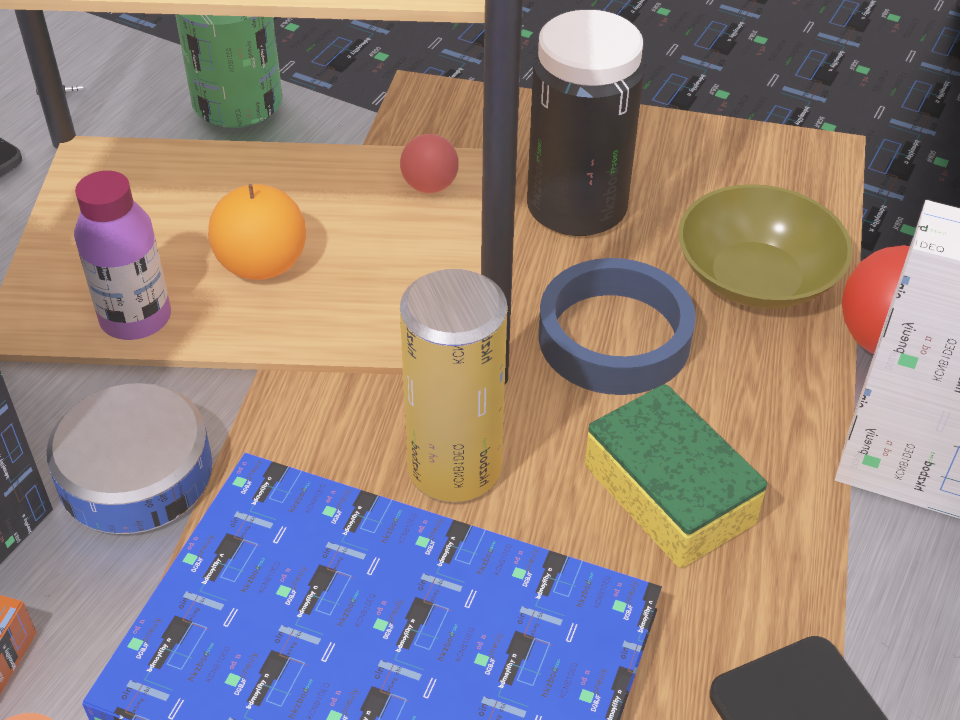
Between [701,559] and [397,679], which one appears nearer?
[397,679]

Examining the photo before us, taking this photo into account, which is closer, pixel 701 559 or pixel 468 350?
pixel 468 350

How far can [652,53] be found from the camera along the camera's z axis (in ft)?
7.80

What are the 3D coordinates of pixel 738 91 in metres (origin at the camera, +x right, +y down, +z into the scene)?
(0.453, -0.470, 2.302)

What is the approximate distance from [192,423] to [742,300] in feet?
1.11

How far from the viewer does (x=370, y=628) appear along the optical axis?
648 mm

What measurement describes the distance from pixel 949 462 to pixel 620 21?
329mm

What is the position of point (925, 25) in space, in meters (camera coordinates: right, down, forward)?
(0.830, -0.623, 2.450)

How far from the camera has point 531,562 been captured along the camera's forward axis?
67.5 cm

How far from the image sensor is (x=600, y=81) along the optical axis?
78.6cm

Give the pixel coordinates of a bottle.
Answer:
(120, 258)

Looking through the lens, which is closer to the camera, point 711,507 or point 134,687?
point 134,687

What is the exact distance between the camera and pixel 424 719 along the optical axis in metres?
0.61

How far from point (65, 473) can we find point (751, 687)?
369mm

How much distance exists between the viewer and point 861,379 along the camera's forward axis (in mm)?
794

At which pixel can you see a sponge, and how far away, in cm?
[674, 474], 69.6 cm

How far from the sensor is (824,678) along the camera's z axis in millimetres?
647

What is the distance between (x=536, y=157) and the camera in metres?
0.85

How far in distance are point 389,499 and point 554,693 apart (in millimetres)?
141
